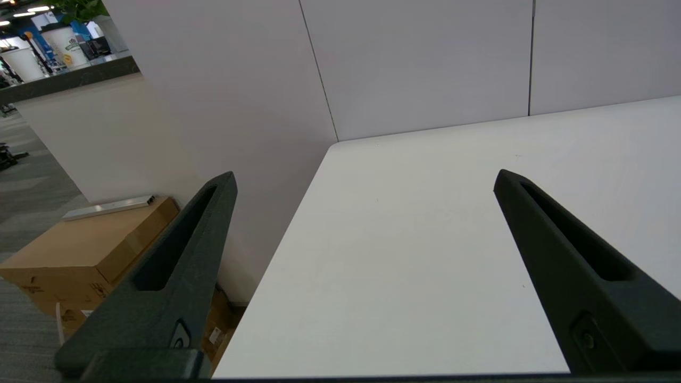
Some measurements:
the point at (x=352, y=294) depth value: 0.406 m
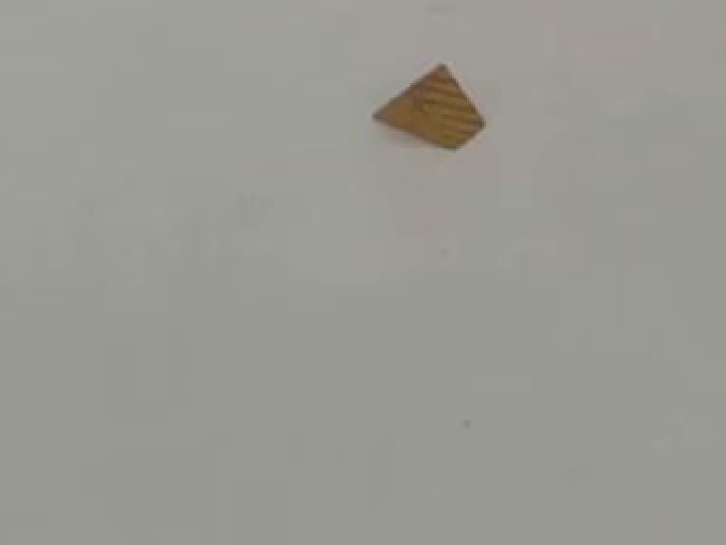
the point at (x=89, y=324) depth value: 0.472 m
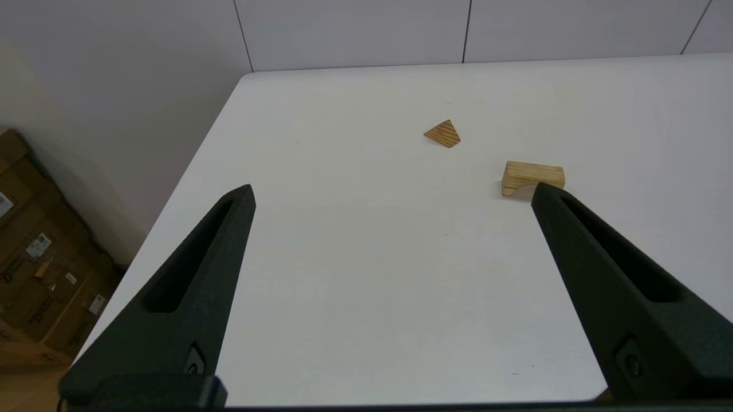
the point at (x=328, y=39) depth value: 0.669 m
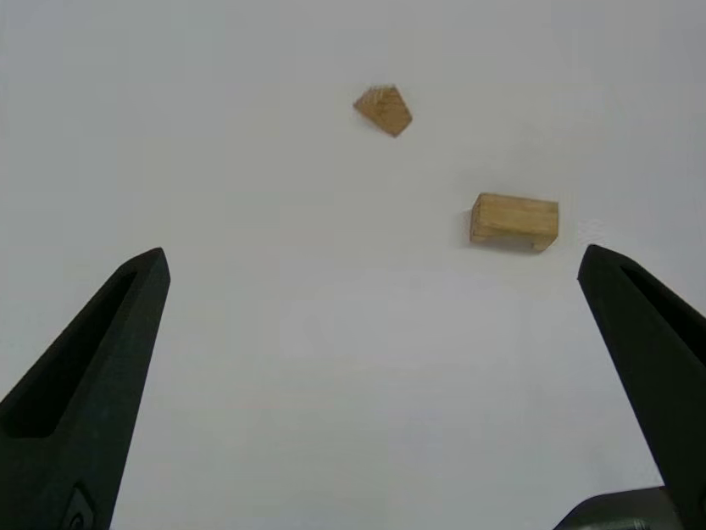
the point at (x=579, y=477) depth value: 0.379 m
